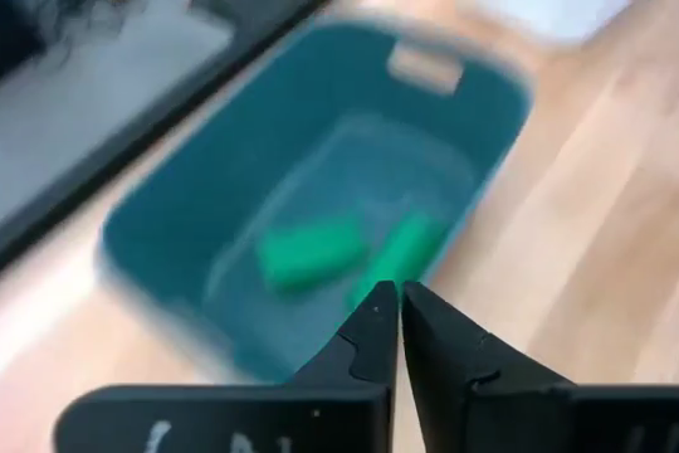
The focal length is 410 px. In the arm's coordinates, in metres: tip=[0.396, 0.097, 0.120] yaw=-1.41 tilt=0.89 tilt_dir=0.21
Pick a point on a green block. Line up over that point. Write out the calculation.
Green block: pixel (308, 253)
Spot straight below the gripper: (395, 387)
Error right in the image ~ -0.046 m
Error up in the image ~ 0.070 m
Image right, in the arm's axes = (cos(yaw), sin(yaw)) = (cos(-1.41), sin(-1.41)) = (0.160, -0.987)
Image up, in the arm's axes = (-sin(yaw), cos(yaw)) = (0.987, 0.160)
Move = error right * image right + error up * image up = -0.046 * (0.160, -0.987) + 0.070 * (0.987, 0.160) = (0.062, 0.057) m
Target = tip + move = (0.396, 0.097) + (0.062, 0.057) = (0.458, 0.154) m
Distance to move = sqrt(0.062**2 + 0.057**2) = 0.084 m
Lined up before the move (within 0.02 m)? 0.084 >= 0.02, so no
